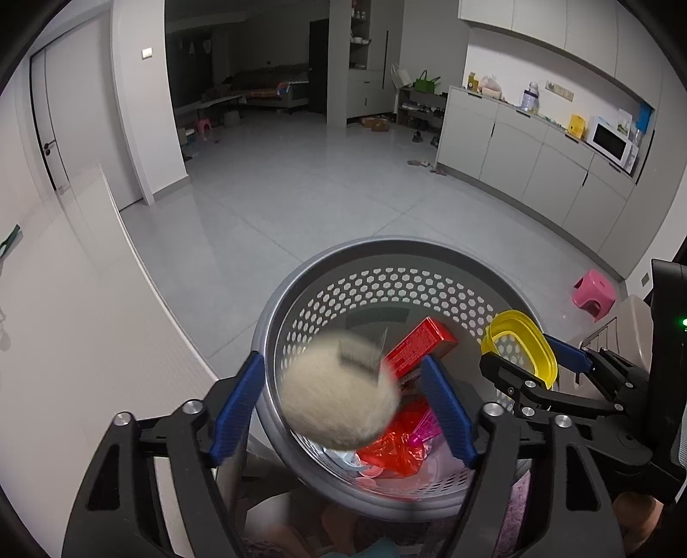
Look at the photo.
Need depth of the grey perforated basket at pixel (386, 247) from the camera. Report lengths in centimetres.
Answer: Roughly 27.8 centimetres.
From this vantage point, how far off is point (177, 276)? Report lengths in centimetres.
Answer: 120.7 centimetres, roughly.
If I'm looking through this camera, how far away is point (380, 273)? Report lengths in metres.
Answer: It's about 0.298 metres away.
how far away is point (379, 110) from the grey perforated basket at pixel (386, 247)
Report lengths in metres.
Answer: roughly 3.969 metres
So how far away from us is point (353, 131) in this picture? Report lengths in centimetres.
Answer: Maybe 286.8 centimetres.
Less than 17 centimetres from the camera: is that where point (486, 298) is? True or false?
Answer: false
